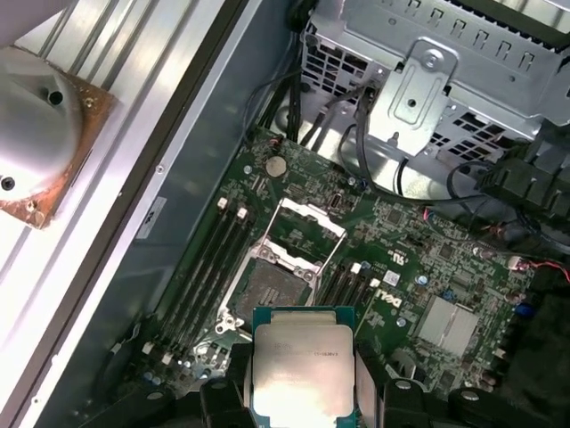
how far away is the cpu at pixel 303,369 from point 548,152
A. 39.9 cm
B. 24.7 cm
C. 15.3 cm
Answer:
B.
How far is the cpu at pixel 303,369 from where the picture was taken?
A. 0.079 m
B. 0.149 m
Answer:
B.
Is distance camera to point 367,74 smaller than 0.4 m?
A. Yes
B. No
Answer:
A.
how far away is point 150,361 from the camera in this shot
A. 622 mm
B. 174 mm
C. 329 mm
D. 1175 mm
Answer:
C.
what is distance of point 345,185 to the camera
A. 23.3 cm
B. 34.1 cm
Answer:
B.
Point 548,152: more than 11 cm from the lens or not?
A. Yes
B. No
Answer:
A.
